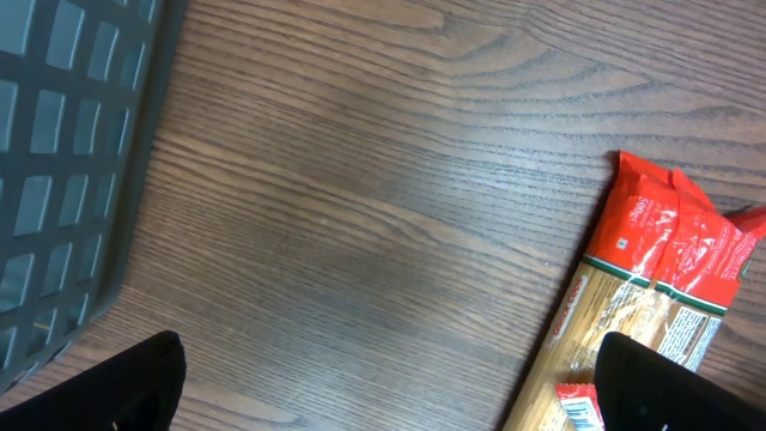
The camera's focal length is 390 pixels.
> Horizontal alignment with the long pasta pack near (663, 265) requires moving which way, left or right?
Looks like right.
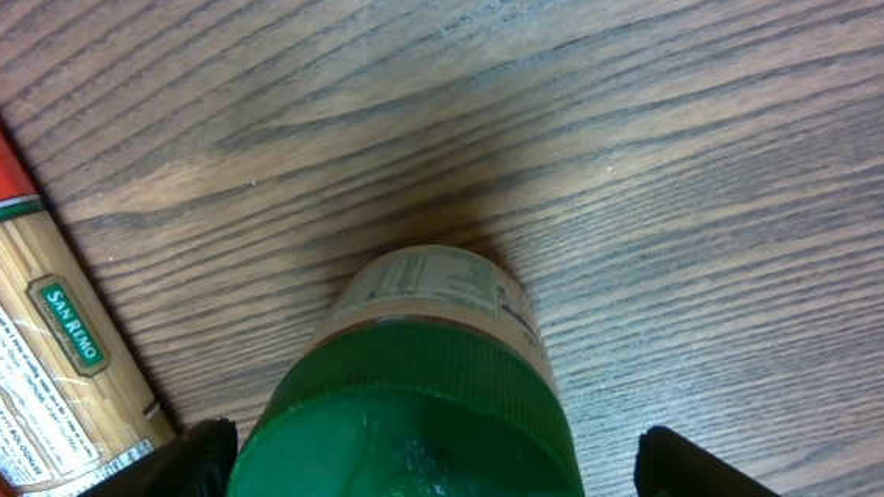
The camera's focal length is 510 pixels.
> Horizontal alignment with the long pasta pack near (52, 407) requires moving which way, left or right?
Looks like left.
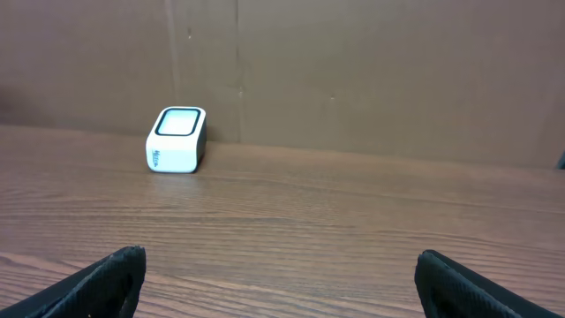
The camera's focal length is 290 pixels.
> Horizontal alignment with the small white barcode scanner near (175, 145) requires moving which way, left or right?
Looks like left.
